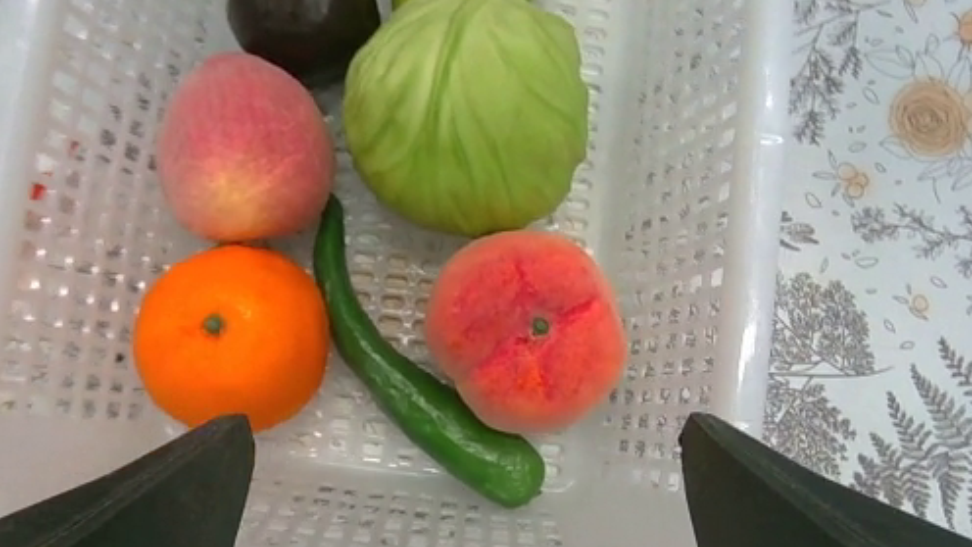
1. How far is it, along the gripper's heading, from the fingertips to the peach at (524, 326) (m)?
Approx. 0.098 m.
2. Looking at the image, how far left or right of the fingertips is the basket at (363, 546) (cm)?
3.7 cm to the left, roughly.
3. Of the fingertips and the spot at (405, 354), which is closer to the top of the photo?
The spot at (405, 354) is closer to the top edge than the fingertips.
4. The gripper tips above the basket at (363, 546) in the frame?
Yes.
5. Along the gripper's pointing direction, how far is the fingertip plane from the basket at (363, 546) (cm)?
Looks like 3.8 cm.
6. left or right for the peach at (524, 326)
Easy: right.
